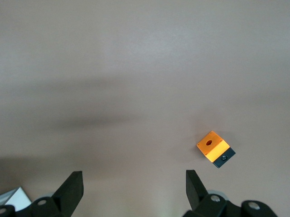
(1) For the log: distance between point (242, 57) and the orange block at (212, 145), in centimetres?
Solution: 28.0 centimetres
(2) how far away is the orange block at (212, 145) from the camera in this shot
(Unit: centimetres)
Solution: 52.1 centimetres
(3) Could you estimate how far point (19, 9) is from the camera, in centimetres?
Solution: 43.4 centimetres
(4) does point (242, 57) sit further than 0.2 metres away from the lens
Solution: yes
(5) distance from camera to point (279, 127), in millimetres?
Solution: 593 millimetres
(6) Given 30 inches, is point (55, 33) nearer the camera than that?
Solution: yes
